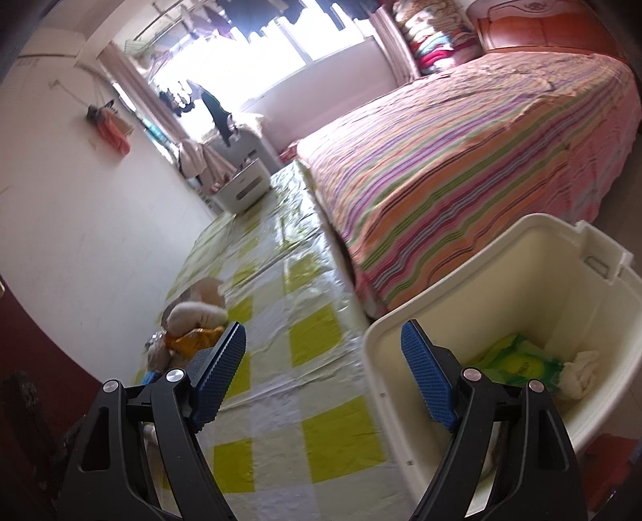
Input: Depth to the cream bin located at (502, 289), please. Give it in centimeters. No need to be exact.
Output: 18 cm
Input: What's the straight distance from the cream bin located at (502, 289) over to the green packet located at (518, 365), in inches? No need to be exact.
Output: 5 in
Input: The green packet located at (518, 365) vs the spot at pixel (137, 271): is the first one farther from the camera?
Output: No
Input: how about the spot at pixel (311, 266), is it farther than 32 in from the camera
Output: No
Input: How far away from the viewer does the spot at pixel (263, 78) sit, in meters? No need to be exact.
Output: 2.07 m
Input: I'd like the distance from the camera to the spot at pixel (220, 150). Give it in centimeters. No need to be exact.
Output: 182 cm
